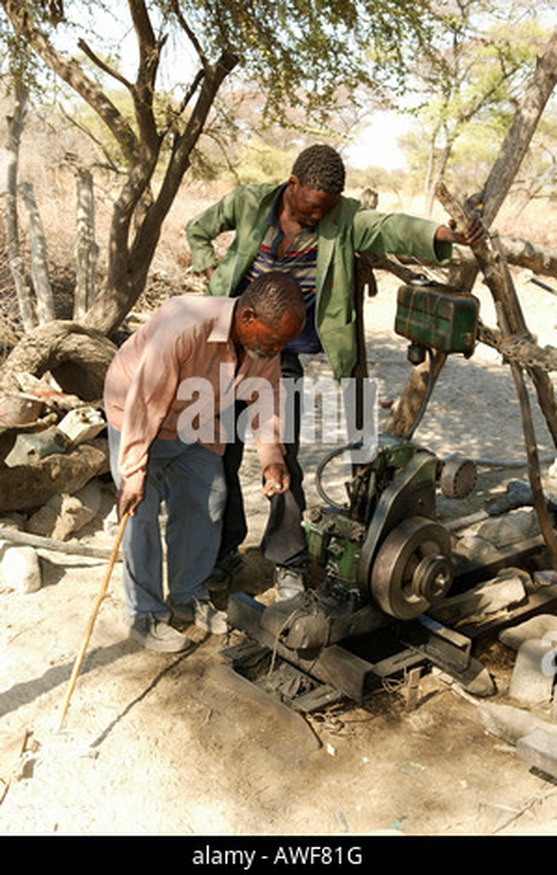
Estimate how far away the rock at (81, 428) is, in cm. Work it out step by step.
Edges: (64, 439), (100, 411)
Actual span ≈ 28.4 cm
Apparent span = sqrt((100 - 64)^2 + (439 - 411)^2) = 46 px
Focal length ≈ 800 px
Depth = focal length * actual span / apparent span = 800 * 28.4 / 46 = 493.9 cm
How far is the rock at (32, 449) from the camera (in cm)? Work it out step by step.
Edges: (5, 459), (68, 445)
Actual span ≈ 37.5 cm
Apparent span = sqrt((68 - 5)^2 + (459 - 445)^2) = 65 px
Depth = focal length * actual span / apparent span = 800 * 37.5 / 65 = 461.5 cm
